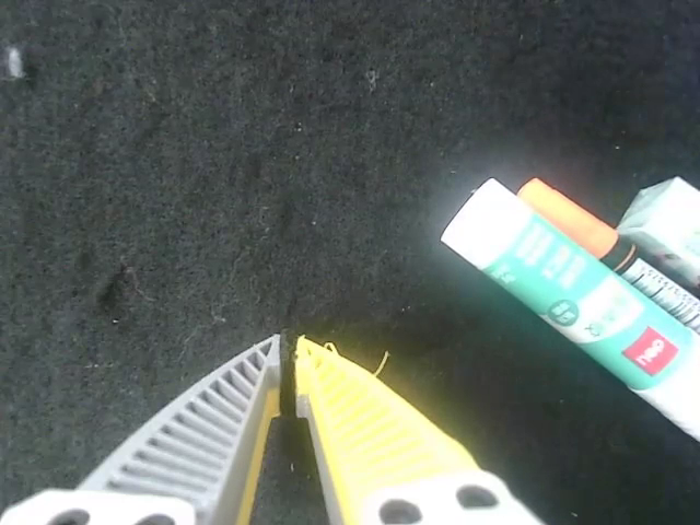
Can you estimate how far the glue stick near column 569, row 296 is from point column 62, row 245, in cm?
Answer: 14.2 cm
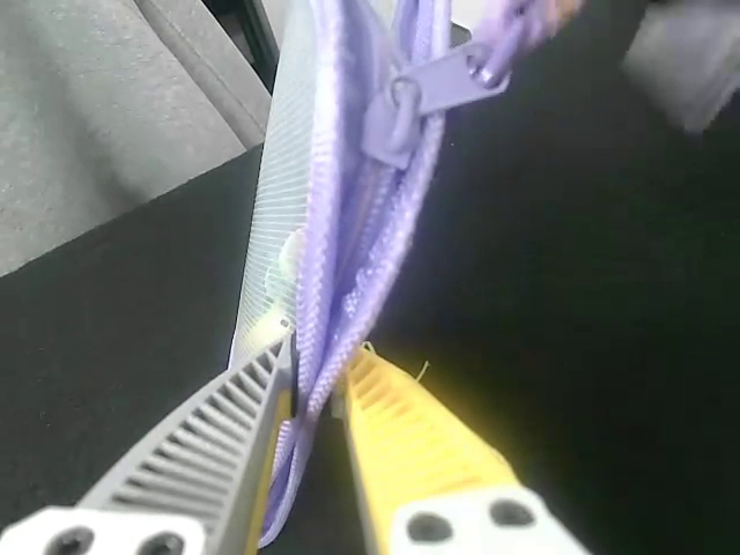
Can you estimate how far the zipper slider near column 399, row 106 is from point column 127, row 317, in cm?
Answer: 28.3 cm
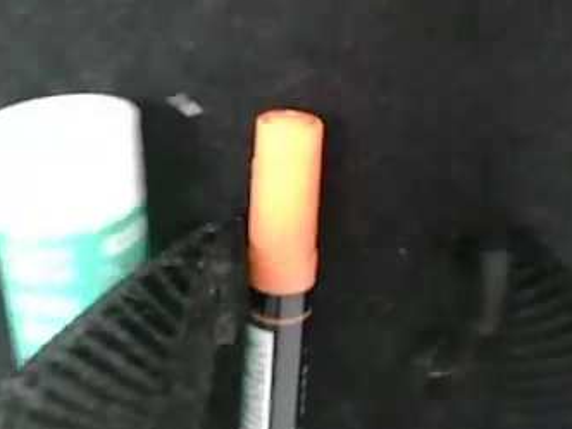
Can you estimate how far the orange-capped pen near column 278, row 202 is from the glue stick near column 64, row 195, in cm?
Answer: 2.9 cm
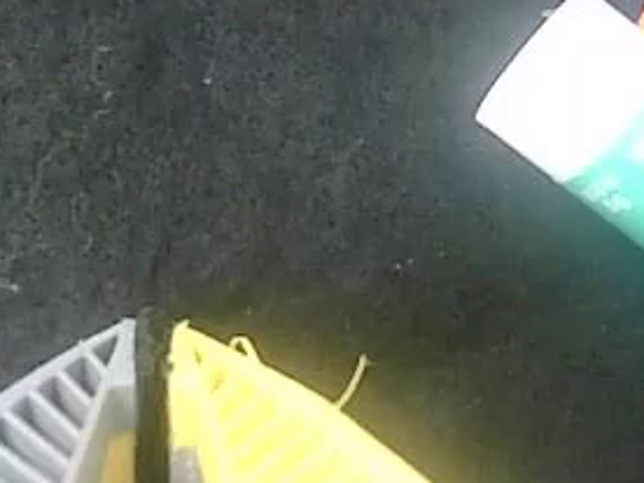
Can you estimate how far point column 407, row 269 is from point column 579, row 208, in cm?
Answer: 2.5 cm
